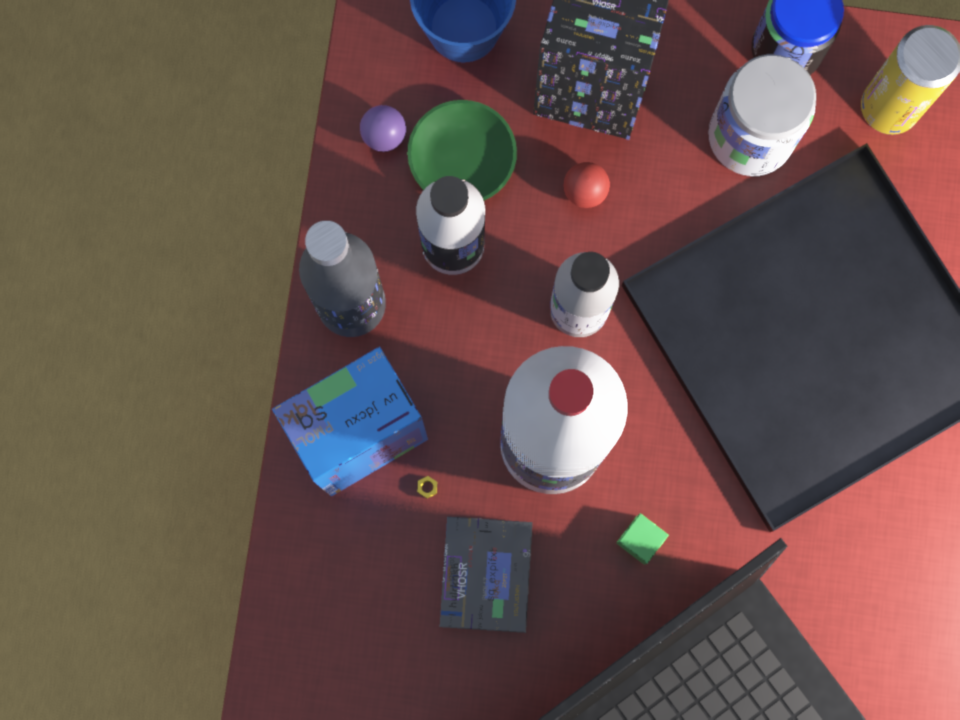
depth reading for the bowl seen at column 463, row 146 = 4.6ft.
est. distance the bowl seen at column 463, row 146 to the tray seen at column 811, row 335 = 1.1ft.
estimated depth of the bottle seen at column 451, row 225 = 4.2ft.
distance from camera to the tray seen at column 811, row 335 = 4.6ft.
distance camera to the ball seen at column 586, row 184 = 4.5ft.
